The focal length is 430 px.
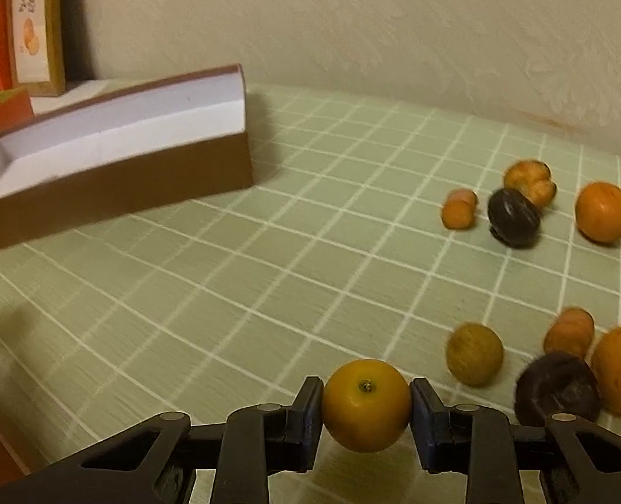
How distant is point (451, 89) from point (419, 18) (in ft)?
0.28

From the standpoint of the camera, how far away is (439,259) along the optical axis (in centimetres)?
25.6

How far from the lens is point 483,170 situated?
33.2 cm

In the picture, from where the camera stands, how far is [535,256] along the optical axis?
252 millimetres

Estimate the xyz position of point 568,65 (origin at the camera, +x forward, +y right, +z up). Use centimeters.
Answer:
(35.4, 24.7, 19.1)

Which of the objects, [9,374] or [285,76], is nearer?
[9,374]

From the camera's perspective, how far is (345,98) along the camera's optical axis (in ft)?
1.53

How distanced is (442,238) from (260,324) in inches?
4.95

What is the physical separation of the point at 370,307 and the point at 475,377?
0.235ft

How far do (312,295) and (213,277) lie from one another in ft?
0.21

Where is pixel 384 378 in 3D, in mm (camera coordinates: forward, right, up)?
(123, 21, -37)

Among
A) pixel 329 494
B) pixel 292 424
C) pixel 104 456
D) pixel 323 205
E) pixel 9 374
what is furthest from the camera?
pixel 323 205

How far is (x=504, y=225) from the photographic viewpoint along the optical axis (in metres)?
0.25

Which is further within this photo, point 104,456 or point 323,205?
point 323,205

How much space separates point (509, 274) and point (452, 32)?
0.959 feet

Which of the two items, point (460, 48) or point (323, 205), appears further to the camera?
point (460, 48)

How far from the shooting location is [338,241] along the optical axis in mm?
278

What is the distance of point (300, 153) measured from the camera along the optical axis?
376 mm

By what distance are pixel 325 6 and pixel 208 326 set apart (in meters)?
0.40

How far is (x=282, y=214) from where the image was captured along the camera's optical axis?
30.7cm

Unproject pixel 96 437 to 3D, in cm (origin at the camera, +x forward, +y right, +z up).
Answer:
(18.0, -10.5, -8.5)

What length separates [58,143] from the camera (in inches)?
18.67

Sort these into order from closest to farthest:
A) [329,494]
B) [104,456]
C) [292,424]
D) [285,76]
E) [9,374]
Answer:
[104,456] < [292,424] < [329,494] < [9,374] < [285,76]
